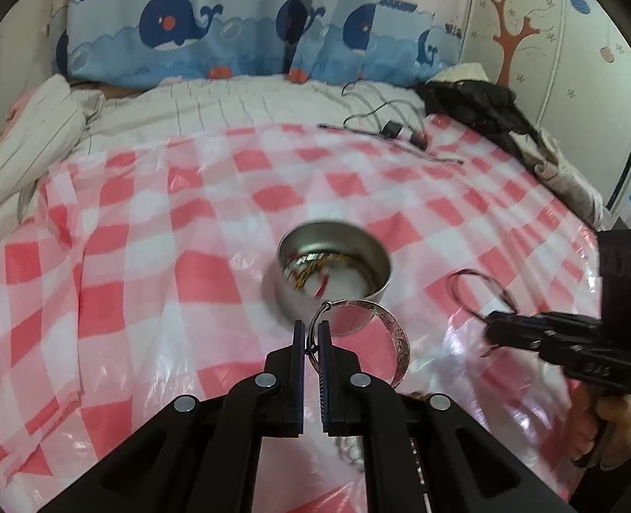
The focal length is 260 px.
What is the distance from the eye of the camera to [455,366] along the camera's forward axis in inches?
7.59

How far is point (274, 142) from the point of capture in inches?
16.80

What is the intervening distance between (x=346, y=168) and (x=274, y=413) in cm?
38.7

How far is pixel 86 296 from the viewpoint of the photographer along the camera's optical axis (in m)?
0.161

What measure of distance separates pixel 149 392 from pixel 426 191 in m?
0.419

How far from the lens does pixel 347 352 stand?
0.319ft

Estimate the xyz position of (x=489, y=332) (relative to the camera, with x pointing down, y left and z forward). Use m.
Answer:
(0.054, -0.126, 0.152)

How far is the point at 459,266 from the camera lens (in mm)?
273

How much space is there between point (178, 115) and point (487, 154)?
799mm

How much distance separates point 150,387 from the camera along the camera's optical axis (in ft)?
0.414

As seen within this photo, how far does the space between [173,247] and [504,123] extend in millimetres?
897

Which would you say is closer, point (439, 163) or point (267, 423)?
point (267, 423)

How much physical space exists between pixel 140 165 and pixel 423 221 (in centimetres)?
42.8

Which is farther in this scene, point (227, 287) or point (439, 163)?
point (439, 163)

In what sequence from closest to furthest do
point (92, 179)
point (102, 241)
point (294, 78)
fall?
1. point (102, 241)
2. point (92, 179)
3. point (294, 78)

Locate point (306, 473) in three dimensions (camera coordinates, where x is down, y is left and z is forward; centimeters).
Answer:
(13.4, 0.4, 12.0)

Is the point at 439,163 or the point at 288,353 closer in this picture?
the point at 288,353

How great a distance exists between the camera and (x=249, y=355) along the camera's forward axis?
0.571ft

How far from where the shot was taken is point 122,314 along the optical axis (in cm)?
16.1

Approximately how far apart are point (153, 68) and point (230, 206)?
2.273 ft

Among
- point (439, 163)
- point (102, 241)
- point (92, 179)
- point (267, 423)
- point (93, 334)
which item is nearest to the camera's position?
point (267, 423)

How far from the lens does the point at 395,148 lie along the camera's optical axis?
20.73 inches

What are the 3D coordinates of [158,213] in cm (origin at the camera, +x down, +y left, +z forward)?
(-5.5, 19.4, 27.9)
